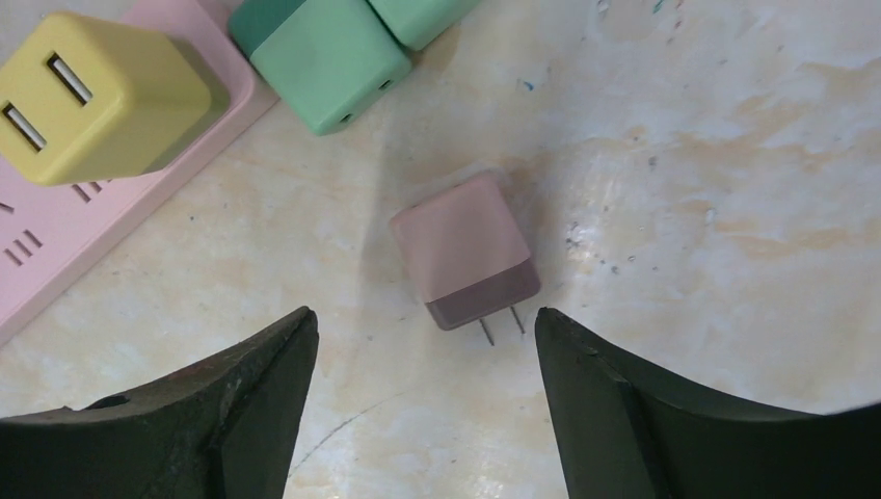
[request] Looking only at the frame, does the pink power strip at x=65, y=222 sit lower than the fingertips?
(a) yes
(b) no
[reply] b
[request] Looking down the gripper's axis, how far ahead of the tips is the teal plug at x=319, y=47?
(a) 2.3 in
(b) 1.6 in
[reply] a
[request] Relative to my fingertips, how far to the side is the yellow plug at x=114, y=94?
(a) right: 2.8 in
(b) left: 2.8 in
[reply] b
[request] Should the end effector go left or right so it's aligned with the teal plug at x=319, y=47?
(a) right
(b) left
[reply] b
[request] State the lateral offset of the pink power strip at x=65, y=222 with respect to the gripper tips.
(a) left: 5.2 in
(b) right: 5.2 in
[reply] a
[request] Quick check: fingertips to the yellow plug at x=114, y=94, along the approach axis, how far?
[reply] 0.5 in
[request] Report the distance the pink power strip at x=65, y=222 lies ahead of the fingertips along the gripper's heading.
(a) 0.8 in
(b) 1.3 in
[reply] b
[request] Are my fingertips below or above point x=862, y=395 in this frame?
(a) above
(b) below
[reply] a
